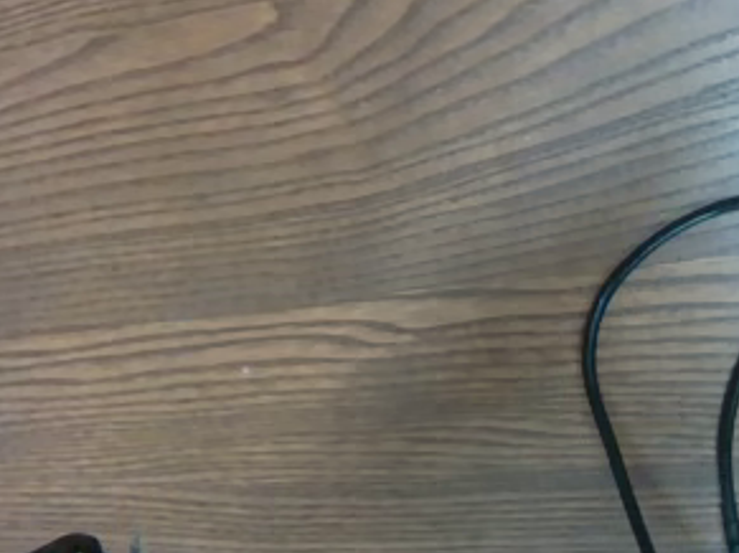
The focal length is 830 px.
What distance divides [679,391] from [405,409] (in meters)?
0.107

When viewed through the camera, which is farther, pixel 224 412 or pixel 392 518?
pixel 224 412

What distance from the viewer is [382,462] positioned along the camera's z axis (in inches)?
13.13

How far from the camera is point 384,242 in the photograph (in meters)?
0.327

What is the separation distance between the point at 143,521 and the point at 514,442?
0.565 ft

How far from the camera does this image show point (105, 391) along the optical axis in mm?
383

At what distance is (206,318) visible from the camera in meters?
0.360

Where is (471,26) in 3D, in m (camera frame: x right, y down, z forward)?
(0.038, -0.093, 0.308)

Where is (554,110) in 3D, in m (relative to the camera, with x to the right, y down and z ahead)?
(0.068, -0.061, 0.297)

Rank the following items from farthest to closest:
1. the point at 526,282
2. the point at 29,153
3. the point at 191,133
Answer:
the point at 29,153, the point at 191,133, the point at 526,282

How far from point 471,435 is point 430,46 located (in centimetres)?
14.9

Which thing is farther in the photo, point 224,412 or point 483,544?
point 224,412

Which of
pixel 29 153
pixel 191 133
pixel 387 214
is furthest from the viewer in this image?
pixel 29 153

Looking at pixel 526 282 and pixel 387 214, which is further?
pixel 387 214

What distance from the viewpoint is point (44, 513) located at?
401mm

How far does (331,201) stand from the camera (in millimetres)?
334

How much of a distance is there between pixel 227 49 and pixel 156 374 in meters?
0.139

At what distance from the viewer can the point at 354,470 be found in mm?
339

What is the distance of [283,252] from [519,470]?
0.128m

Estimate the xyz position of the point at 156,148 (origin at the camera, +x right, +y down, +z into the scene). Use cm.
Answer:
(-8.6, -5.3, 36.4)

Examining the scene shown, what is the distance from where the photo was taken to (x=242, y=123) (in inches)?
13.69

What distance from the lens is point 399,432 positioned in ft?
1.081

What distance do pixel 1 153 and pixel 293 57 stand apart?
0.145m
